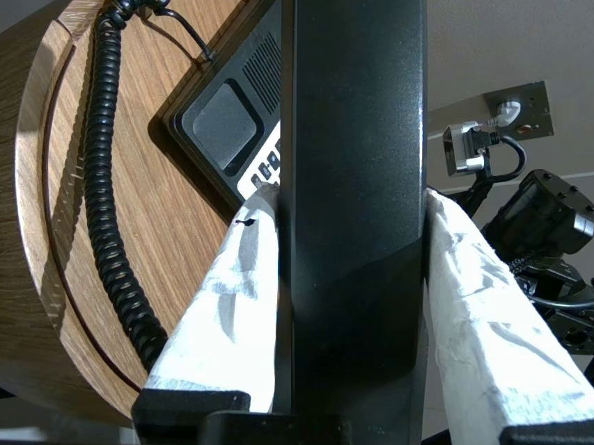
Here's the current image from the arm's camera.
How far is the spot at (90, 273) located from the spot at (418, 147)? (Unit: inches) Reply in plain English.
Close to 9.5 inches.
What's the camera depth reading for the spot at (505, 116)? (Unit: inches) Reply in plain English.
That's 27.3 inches.
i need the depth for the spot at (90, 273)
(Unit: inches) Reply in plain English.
About 11.0 inches from the camera.
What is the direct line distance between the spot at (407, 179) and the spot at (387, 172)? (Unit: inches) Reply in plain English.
0.2 inches
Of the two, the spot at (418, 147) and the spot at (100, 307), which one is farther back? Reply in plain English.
The more distant is the spot at (100, 307).
